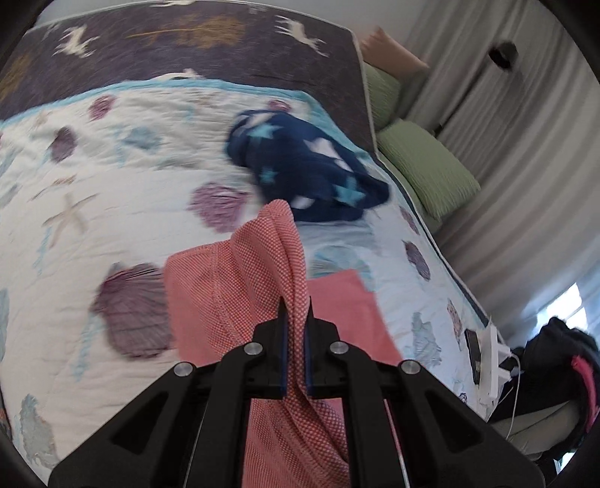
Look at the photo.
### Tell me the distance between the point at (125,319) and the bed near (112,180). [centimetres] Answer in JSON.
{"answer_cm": 25.5}

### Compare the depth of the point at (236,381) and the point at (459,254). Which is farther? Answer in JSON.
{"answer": "point at (459,254)"}

